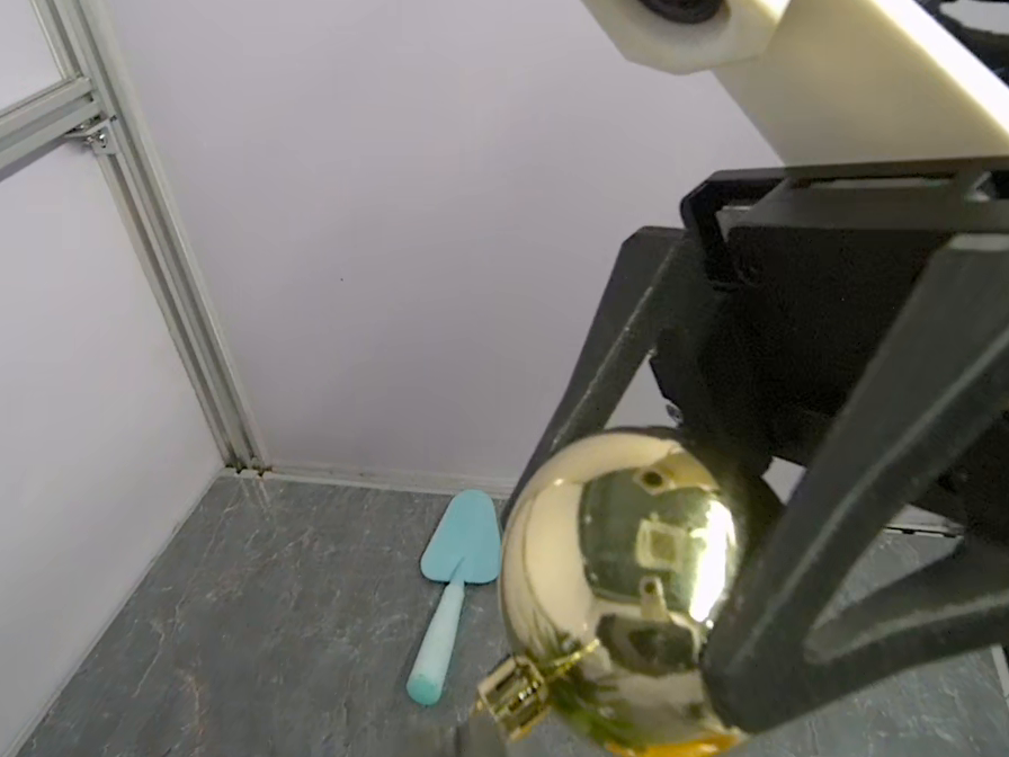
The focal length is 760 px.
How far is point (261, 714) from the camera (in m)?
0.592
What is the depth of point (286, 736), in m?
0.573
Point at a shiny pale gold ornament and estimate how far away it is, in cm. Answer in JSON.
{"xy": [637, 518], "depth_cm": 12.1}
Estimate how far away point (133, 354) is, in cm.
75.8
